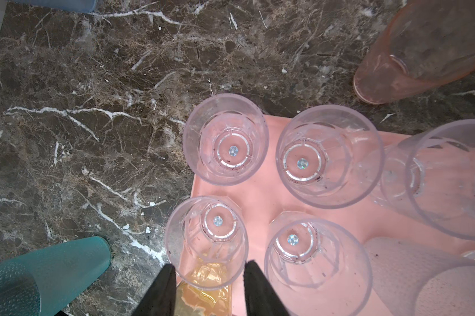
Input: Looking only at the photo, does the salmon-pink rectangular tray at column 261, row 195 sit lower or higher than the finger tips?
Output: Higher
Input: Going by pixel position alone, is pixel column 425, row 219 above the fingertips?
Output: Yep
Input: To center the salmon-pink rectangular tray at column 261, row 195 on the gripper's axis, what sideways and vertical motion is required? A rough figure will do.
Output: Right: 7 centimeters, down: 6 centimeters
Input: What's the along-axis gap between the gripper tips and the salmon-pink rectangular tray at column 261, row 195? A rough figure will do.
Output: Approx. 15 centimeters
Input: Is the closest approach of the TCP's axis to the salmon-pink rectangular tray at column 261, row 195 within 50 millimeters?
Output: Nope
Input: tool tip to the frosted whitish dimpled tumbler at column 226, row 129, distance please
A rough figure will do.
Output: Approx. 20 centimeters
